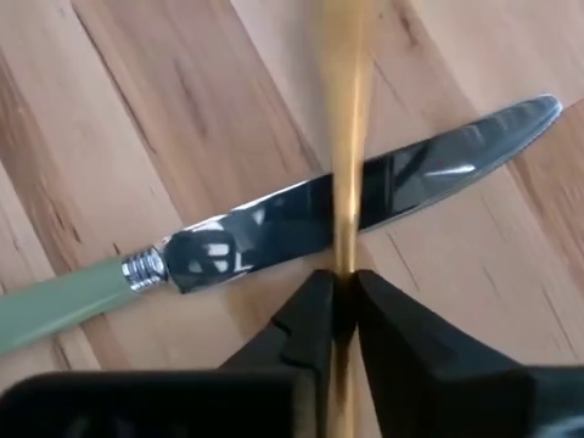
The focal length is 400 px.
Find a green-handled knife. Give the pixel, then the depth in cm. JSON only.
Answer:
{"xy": [280, 248], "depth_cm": 10.8}

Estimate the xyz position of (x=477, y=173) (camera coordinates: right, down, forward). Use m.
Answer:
(0.049, -0.012, 0.101)

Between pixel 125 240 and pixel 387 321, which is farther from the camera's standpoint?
pixel 125 240

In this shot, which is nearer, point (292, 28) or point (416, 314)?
point (416, 314)

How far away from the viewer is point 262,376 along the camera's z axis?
3.5 cm

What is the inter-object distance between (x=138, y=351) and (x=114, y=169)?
5.4 cm

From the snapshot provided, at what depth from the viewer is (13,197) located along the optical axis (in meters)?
0.12

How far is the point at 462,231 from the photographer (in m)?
0.10

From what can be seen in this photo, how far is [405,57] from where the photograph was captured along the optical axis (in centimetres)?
10.4

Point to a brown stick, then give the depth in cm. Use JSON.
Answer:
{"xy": [341, 134], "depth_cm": 10.3}

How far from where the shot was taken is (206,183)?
11.4 centimetres

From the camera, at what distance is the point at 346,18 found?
0.340 ft

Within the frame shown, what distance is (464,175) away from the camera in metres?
0.10

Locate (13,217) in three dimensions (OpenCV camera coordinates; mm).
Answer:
(-84, -1, 123)

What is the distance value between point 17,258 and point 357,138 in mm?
108

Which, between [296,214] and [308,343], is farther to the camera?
[296,214]

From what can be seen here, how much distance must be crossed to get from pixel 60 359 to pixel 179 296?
0.141ft

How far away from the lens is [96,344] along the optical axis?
0.394ft
